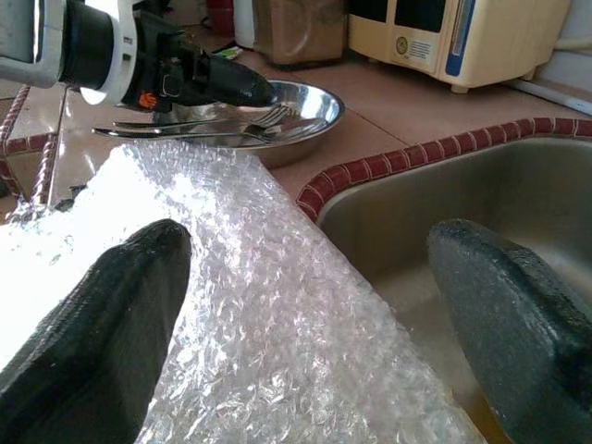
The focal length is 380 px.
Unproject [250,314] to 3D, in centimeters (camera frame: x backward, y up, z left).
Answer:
(-14.2, -3.8, 1.8)

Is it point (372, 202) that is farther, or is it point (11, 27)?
point (372, 202)

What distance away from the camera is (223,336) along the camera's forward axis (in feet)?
0.439

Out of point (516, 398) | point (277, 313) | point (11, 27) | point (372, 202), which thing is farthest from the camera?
point (372, 202)

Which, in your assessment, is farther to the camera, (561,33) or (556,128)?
(561,33)

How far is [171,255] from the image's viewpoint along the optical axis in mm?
84

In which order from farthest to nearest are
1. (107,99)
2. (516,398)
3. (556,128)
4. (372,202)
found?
(556,128) > (372,202) > (107,99) > (516,398)

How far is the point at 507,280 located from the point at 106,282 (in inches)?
2.86

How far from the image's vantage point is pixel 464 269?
3.20 inches

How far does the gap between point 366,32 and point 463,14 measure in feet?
0.494

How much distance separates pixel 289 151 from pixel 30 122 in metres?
0.318

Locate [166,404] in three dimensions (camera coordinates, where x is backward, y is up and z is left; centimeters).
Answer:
(-11.2, -5.7, 4.0)

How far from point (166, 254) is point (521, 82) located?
47.3cm

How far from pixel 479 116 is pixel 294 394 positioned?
0.357 m

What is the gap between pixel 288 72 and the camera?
50.5 centimetres

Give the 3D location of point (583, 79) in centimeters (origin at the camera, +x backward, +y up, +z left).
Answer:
(-42.2, 15.9, -33.1)

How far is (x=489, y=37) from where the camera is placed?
0.355 m

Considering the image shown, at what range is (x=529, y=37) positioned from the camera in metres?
0.381

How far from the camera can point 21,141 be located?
37.3 centimetres

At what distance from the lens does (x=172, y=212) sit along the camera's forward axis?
20.2 centimetres

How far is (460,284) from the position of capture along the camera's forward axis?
0.084m

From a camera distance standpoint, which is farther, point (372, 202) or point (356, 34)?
point (356, 34)

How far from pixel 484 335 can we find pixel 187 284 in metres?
0.073
